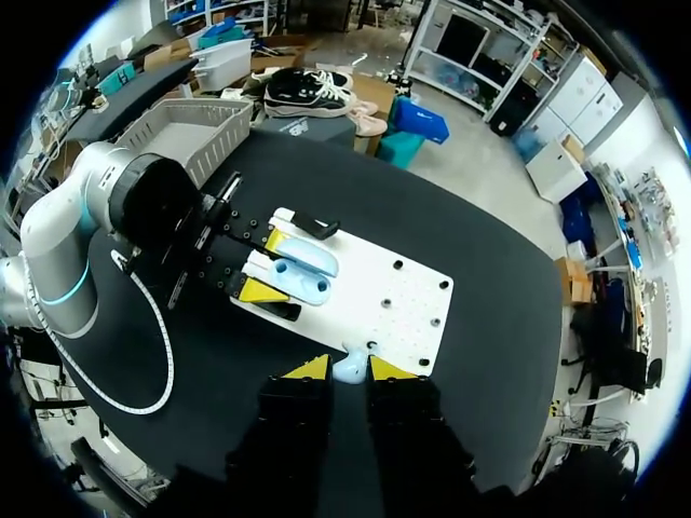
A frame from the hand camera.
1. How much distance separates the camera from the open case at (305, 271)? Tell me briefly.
The open case at (305, 271) appears at a camera distance of 16.7 cm.
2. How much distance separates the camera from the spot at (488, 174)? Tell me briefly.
The spot at (488, 174) appears at a camera distance of 165.4 cm.
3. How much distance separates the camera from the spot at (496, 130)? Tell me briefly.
The spot at (496, 130) appears at a camera distance of 199.8 cm.
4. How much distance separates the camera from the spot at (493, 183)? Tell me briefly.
The spot at (493, 183) appears at a camera distance of 162.2 cm.
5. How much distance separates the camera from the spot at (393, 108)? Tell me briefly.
The spot at (393, 108) appears at a camera distance of 108.5 cm.
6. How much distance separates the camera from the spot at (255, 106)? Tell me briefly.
The spot at (255, 106) appears at a camera distance of 61.6 cm.
